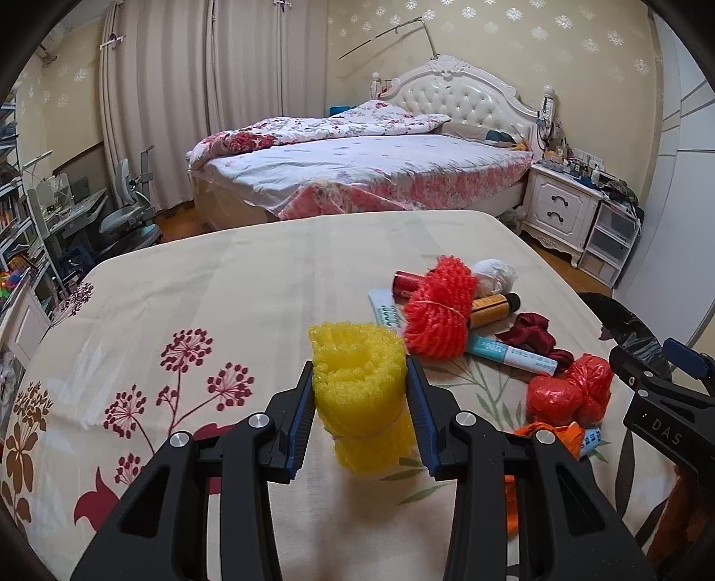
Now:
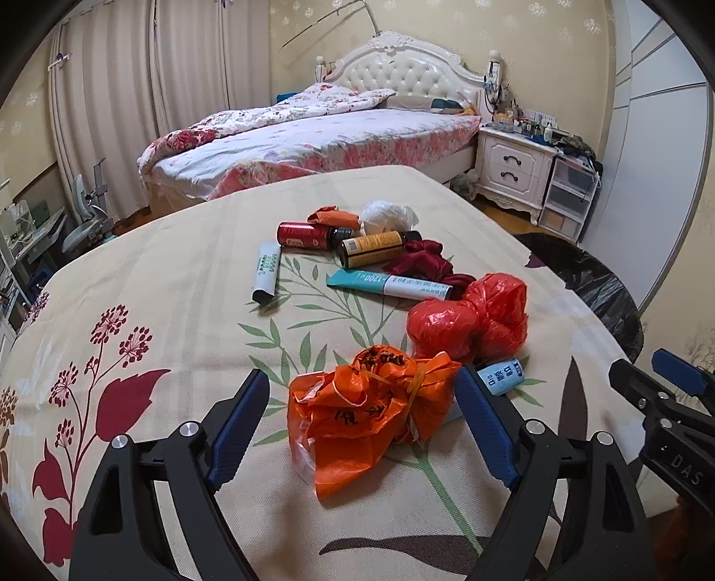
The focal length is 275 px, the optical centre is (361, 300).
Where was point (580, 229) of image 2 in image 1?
[617, 275]
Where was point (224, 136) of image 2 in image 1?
[283, 144]
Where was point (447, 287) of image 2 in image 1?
[555, 363]
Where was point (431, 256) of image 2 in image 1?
[542, 332]
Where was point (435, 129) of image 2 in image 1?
[493, 164]
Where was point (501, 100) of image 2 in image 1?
[552, 138]
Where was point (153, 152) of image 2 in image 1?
[207, 149]
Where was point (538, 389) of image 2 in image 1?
[606, 448]
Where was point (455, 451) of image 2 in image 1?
hidden
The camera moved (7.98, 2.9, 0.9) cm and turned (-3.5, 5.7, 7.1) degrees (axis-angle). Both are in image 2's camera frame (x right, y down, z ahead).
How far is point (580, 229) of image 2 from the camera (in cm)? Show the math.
Same point in image 1: (617, 275)
Lens distortion: too large to triangulate
Depth by eye ≈ 135.6 cm
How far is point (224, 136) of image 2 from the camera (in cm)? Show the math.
Same point in image 1: (283, 144)
Lens distortion: too large to triangulate
Depth by eye ≈ 103.3 cm
